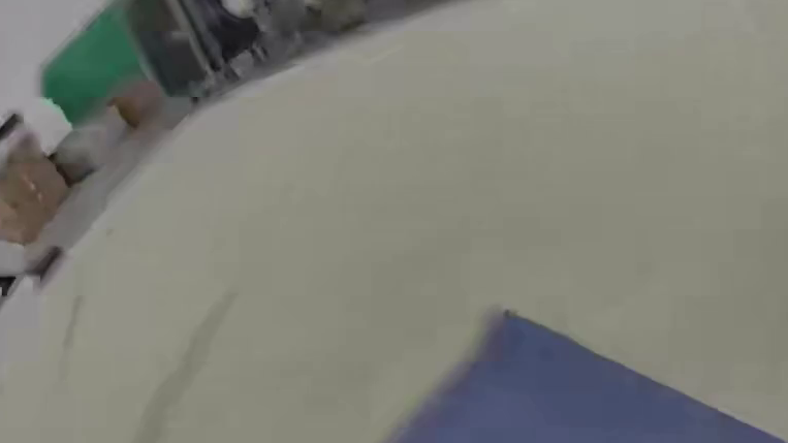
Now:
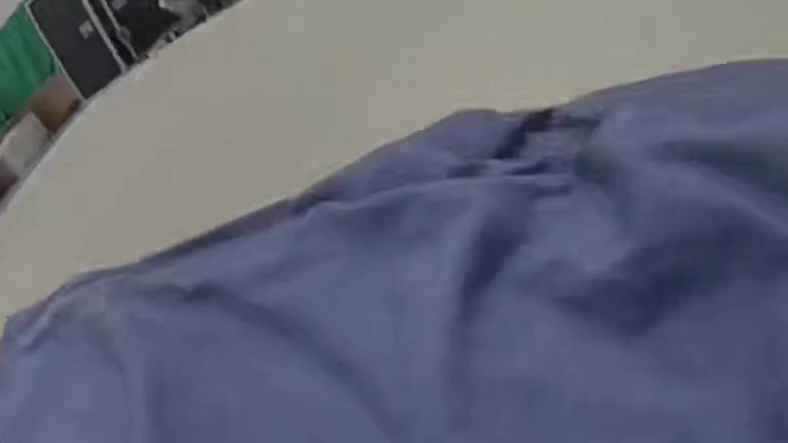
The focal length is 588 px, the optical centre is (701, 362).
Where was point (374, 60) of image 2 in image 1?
[495, 130]
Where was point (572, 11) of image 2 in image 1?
[655, 109]
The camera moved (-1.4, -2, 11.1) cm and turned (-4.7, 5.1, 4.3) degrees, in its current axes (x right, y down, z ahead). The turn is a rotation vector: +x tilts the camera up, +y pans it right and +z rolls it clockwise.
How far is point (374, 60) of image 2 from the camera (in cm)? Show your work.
Same point in image 1: (495, 130)
Lens distortion: too large to triangulate
Estimated depth ≈ 34.5 cm
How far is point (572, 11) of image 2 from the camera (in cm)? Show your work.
Same point in image 1: (655, 109)
Lens distortion: too large to triangulate
Estimated depth ≈ 32.9 cm
